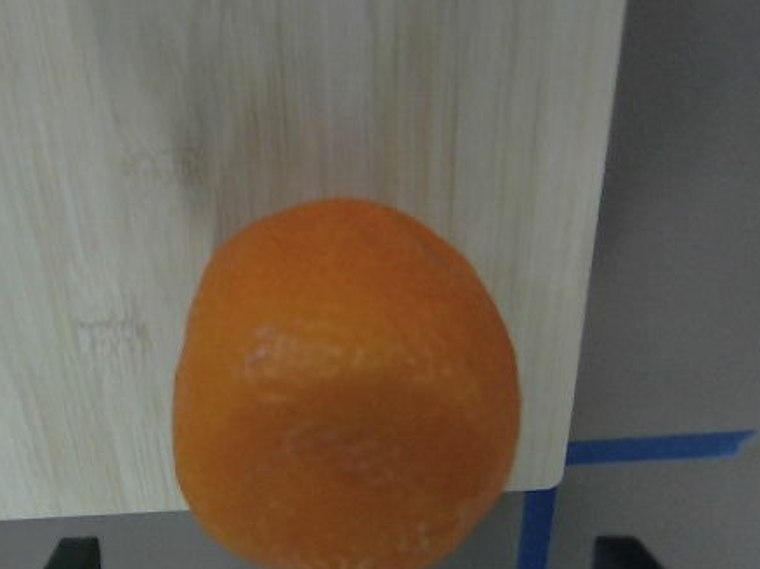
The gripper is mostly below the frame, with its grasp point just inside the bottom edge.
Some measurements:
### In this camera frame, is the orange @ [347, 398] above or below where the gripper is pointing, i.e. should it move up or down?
Up.

